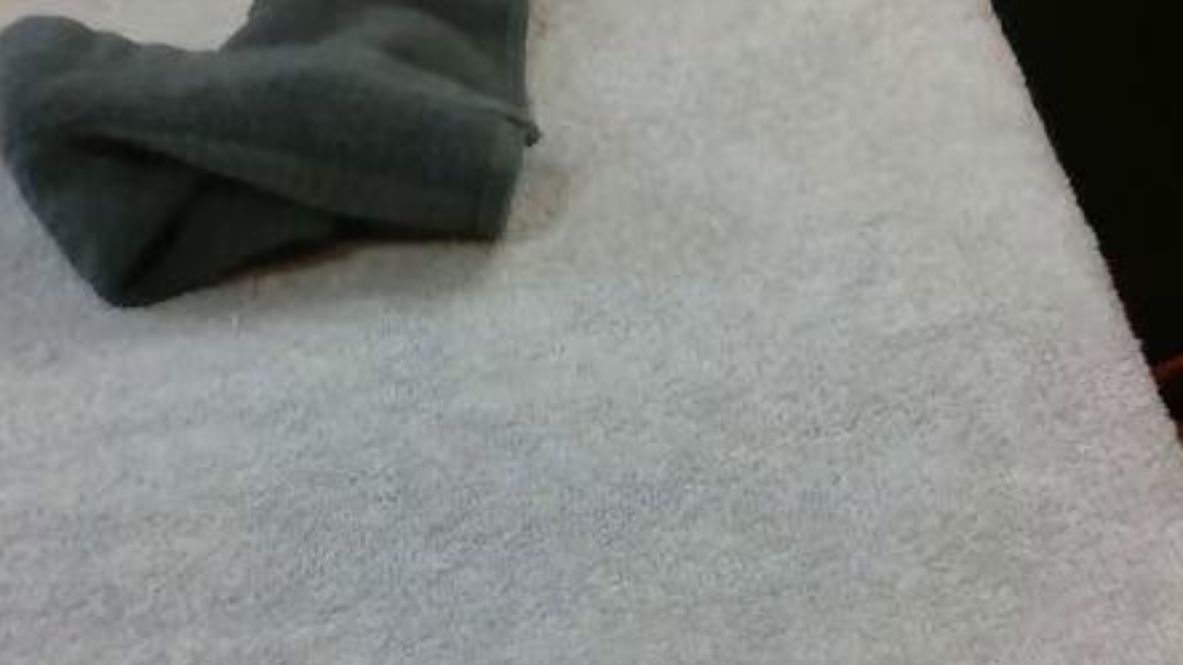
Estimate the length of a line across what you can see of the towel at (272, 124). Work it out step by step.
Physical size ≈ 17.0 cm
Opposite edges: (19, 185), (525, 65)
Size in pixels = sqrt((525 - 19)^2 + (185 - 65)^2) = 520 px
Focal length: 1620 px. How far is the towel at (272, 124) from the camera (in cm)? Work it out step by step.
Distance from the camera = focal length * physical size / size in pixels = 1620 * 17.0 / 520 = 53.0 cm
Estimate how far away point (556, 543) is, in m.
0.43
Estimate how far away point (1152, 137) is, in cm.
103.8
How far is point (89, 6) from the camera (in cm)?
64.0
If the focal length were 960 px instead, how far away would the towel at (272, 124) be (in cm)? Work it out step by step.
Distance from the camera = focal length * physical size / size in pixels = 960 * 17.0 / 520 = 31.4 cm
